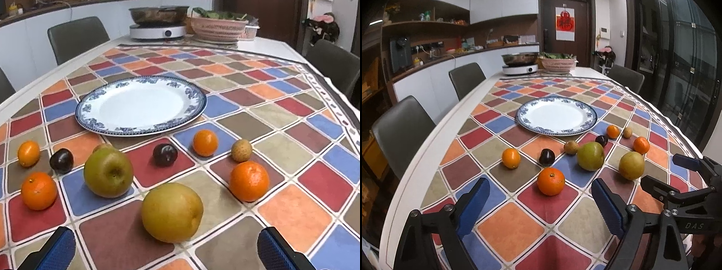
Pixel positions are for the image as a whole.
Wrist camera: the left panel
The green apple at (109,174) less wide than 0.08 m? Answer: Yes.
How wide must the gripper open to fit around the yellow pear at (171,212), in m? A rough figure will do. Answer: 0.05
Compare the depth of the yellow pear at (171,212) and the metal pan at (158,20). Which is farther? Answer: metal pan
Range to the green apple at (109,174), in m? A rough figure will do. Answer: 0.19
